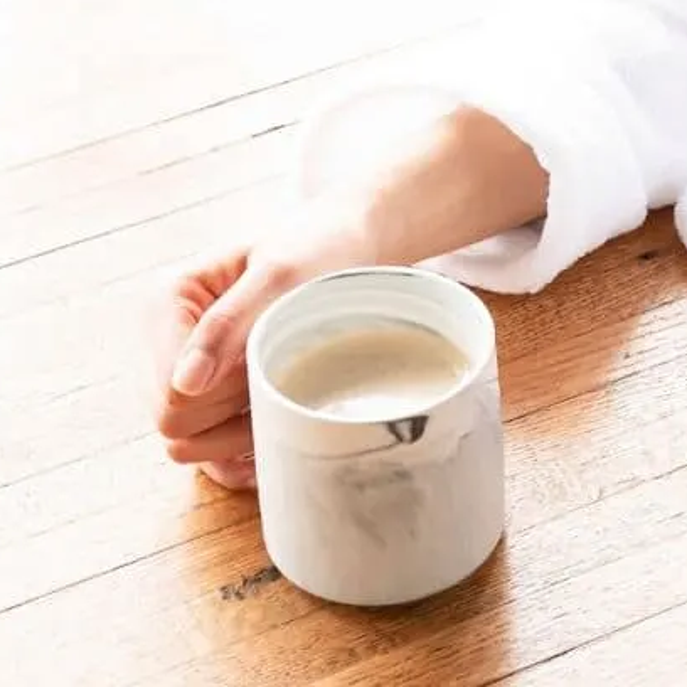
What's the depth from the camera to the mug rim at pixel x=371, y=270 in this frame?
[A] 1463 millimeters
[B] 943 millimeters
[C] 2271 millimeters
[B]
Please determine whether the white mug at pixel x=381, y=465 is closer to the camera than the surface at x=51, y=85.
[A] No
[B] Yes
[B]
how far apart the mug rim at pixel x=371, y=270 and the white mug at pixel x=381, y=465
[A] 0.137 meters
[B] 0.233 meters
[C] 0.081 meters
[C]
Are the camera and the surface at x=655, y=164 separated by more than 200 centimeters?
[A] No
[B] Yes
[A]
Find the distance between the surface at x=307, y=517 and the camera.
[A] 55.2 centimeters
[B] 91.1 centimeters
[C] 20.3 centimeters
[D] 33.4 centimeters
[B]
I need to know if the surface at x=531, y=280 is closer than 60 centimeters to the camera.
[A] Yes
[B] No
[B]
